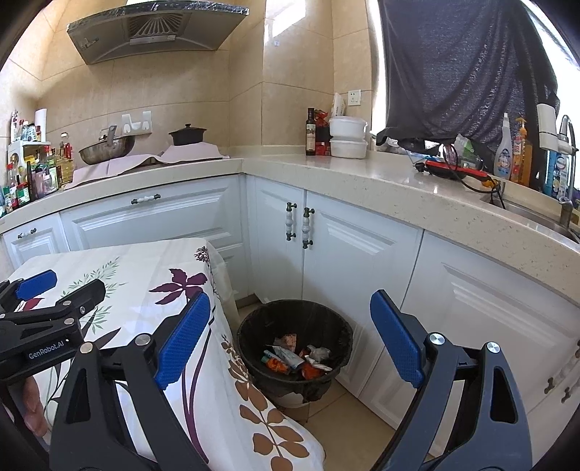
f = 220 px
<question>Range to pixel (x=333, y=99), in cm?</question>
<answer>108.4 centimetres.</answer>
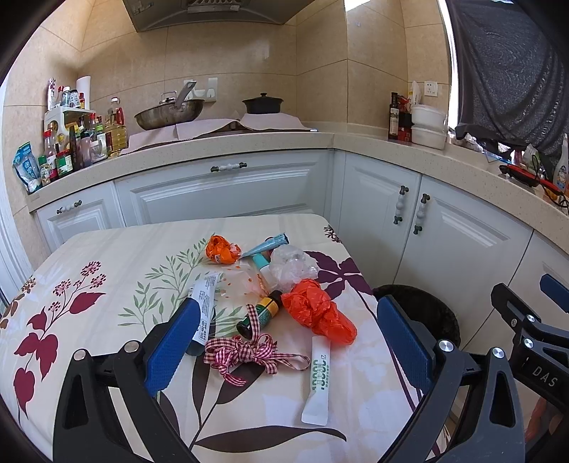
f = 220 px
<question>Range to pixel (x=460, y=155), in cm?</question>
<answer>71.4 centimetres.</answer>
